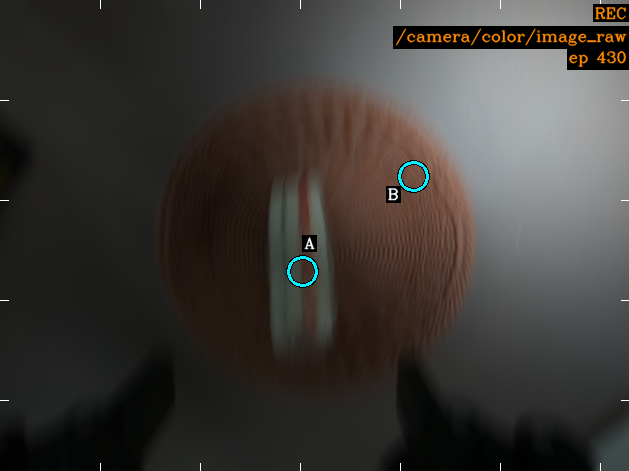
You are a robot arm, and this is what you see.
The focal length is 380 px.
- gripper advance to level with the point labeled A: 146 millimetres.
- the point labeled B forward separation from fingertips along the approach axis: 208 millimetres.
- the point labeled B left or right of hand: Right.
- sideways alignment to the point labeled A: Right: 1 millimetre.
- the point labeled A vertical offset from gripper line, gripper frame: Up: 4 millimetres.
